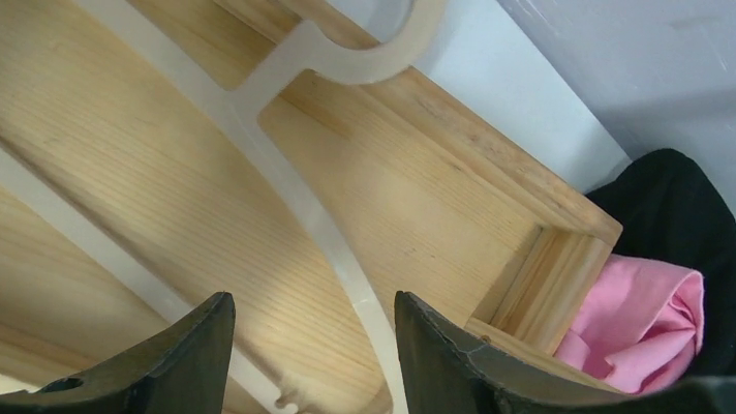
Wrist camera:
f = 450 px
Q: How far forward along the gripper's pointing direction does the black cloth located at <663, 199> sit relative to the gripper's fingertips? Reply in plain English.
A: The approach-axis offset between the TCP and the black cloth located at <663, 199> is 12.8 centimeters.
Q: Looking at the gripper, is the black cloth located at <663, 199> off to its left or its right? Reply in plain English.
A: Aligning the TCP with the black cloth located at <663, 199> requires a shift to the right.
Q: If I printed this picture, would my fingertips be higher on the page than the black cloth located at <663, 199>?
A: No.
